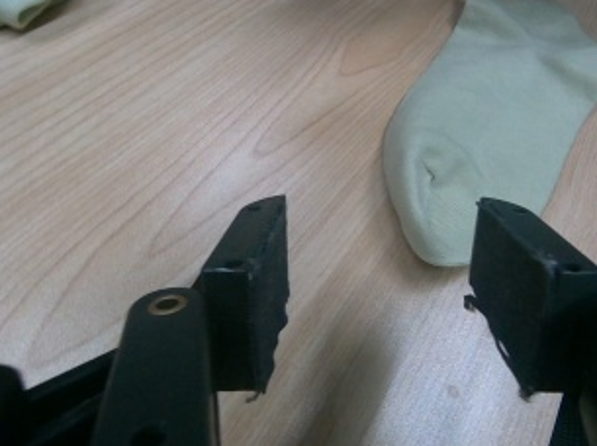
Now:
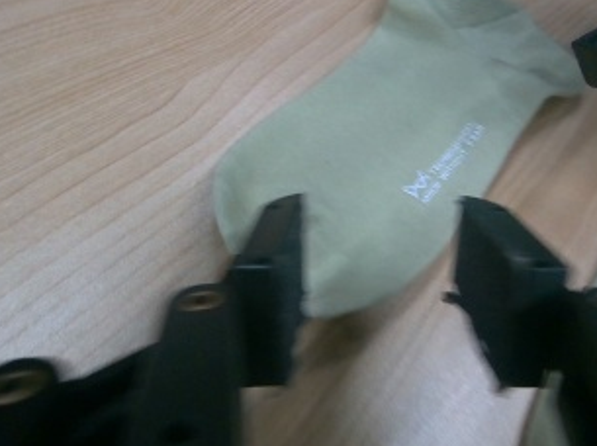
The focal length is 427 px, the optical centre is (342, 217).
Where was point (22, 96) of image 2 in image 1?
out of view
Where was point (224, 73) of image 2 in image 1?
out of view
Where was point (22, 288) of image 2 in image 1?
out of view
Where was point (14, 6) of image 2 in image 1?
out of view
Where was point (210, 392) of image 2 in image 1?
on the gripper
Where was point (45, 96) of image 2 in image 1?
out of view
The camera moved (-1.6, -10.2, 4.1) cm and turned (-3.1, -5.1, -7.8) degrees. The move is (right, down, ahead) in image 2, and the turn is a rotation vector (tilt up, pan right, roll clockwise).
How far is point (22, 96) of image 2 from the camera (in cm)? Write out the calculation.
Same point in image 1: out of view, so can't triangulate
Depth by eye ≈ 14.3 cm
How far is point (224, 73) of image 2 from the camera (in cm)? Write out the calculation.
Same point in image 1: out of view, so can't triangulate
Depth by eye ≈ 16.4 cm
